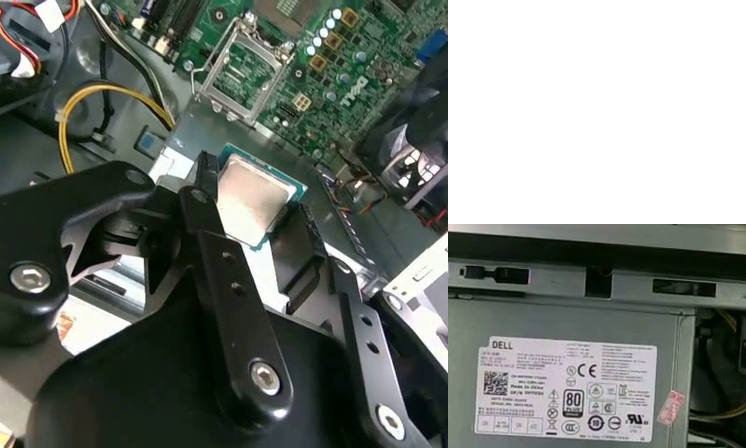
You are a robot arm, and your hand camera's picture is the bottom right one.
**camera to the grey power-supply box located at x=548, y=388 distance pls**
The scene depth at the grey power-supply box located at x=548, y=388 is 189mm.

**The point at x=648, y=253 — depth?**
The point at x=648, y=253 lies at roughly 180mm from the camera.

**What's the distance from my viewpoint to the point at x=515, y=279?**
In camera coordinates, the point at x=515, y=279 has a depth of 180mm.

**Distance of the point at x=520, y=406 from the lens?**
The point at x=520, y=406 lies at roughly 187mm from the camera.

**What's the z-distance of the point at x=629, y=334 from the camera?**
Looking through the camera, the point at x=629, y=334 is about 192mm away.

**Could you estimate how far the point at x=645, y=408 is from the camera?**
The camera's distance to the point at x=645, y=408 comes out to 191mm.

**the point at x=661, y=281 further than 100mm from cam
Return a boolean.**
true

